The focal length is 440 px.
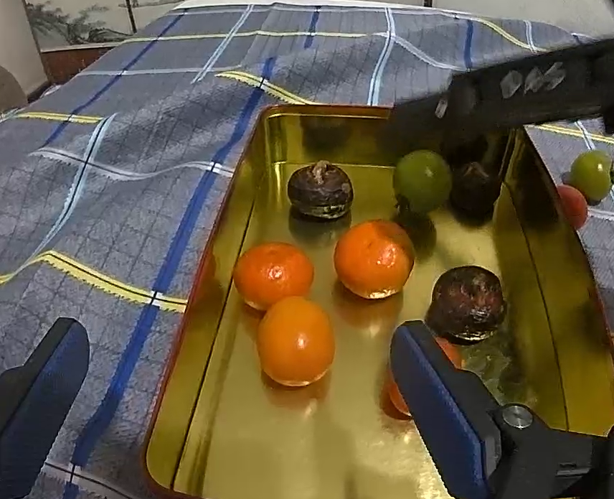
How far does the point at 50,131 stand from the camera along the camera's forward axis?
34.9 cm

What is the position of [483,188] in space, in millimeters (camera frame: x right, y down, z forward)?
(112, -36, 262)

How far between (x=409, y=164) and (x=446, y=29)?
0.287 meters

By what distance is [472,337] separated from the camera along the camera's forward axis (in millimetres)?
199

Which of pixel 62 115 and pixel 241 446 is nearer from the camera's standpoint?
pixel 241 446

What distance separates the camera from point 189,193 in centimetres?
27.5

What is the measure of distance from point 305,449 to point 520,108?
155 mm

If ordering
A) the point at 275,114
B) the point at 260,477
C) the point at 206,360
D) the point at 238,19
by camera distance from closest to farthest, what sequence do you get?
the point at 260,477 → the point at 206,360 → the point at 275,114 → the point at 238,19

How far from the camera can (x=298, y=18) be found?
0.541 m

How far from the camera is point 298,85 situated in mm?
363

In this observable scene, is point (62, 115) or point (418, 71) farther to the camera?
point (418, 71)

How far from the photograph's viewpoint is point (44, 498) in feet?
0.470

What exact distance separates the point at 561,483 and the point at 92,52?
1.715m

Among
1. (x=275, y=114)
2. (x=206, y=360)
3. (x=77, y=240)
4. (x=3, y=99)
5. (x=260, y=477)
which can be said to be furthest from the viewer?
(x=3, y=99)

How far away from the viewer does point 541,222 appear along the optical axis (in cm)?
22.9

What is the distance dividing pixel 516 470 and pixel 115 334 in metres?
0.201

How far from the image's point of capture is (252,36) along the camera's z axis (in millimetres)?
497

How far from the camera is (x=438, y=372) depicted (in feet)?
0.305

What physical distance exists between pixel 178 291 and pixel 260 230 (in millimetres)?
62

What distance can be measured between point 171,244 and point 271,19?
42.0 centimetres

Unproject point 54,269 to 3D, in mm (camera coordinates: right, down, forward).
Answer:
(-136, 14, 211)

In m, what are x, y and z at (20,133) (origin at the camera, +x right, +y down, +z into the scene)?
(-0.274, -0.108, 0.349)

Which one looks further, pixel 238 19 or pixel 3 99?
pixel 3 99
